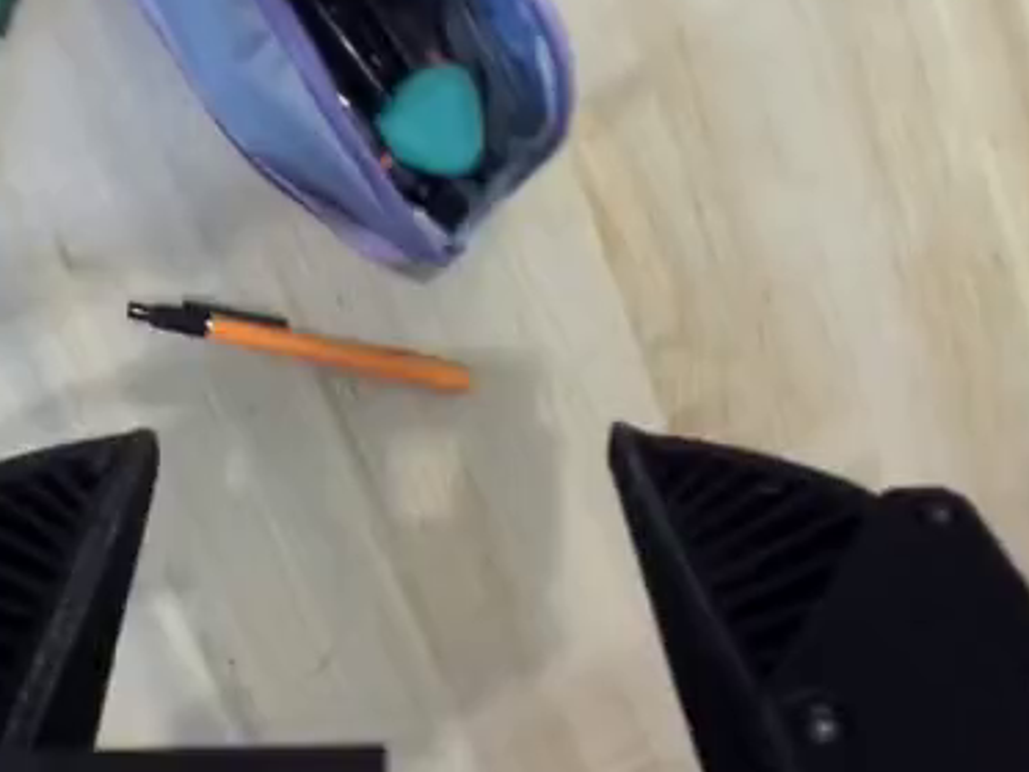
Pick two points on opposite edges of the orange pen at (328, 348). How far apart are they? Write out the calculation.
Physical span ≈ 14.1 cm
Edges: (134, 303), (470, 381)
Span in pixels = √((470 - 134)² + (381 - 303)²) = 345 px
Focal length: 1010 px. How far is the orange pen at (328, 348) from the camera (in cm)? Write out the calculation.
Depth = focal length × physical span / span in pixels = 1010 × 14.1 / 345 = 41.3 cm
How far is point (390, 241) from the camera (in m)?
0.36
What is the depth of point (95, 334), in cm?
40.9
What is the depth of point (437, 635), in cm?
44.1
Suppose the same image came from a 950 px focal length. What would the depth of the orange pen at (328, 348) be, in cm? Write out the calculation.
Depth = focal length × physical span / span in pixels = 950 × 14.1 / 345 = 38.8 cm
